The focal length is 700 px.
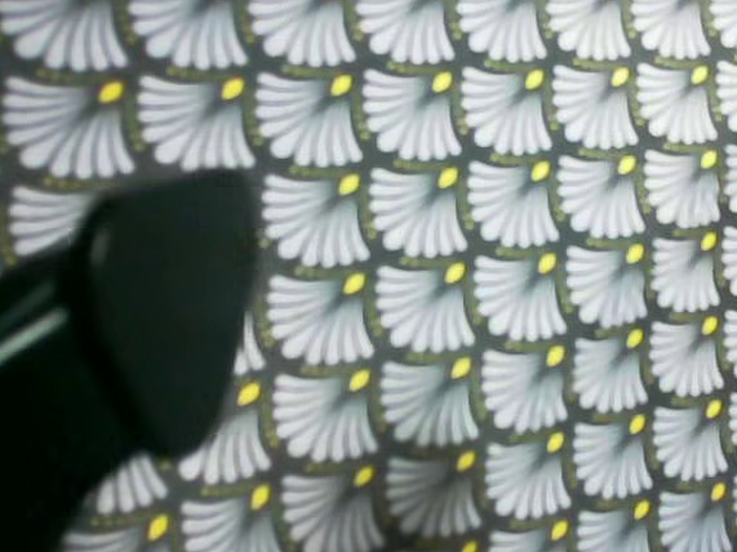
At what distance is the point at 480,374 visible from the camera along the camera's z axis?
207 mm

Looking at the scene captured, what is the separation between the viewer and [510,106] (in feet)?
0.67

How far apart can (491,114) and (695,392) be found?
0.11m

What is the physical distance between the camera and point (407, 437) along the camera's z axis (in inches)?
8.15

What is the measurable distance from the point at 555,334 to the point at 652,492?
6.2 cm

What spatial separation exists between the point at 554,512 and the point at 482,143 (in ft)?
0.38

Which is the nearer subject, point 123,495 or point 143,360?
point 143,360

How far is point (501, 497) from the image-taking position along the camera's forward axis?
0.21m

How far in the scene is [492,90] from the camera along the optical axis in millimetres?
203

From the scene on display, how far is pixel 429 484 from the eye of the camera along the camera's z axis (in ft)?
0.68

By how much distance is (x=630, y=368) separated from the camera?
0.21 m

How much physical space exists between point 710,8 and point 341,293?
14.8cm

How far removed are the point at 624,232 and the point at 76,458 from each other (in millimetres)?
171

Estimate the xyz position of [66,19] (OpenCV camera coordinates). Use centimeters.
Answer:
(-7.3, -6.5, 19.4)

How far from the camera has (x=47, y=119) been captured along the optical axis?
0.641 feet

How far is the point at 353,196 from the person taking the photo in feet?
0.67

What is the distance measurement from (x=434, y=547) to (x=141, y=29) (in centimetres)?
16.3

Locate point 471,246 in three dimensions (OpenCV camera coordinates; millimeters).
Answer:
(31, -9, 206)

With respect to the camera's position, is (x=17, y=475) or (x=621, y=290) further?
(x=621, y=290)

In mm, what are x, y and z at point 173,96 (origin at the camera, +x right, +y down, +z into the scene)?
(-49, -47, 198)
